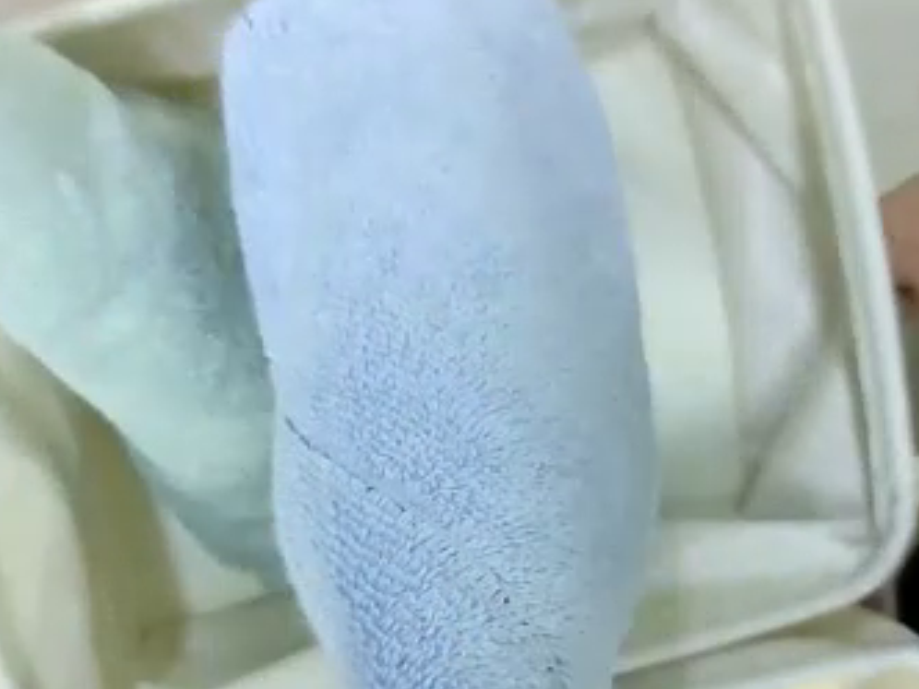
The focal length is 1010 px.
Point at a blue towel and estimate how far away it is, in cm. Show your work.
Position in the image: (424, 186)
Edge pixels: (278, 512), (654, 463)
Size in pixels = √((654 − 278)² + (512 − 463)²) = 379 px
Real size ≈ 5.1 cm
Depth = focal length × real size / size in pixels = 1010 × 5.1 / 379 = 13.6 cm
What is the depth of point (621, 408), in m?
0.13
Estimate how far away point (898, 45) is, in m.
1.22
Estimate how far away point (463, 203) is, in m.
0.13
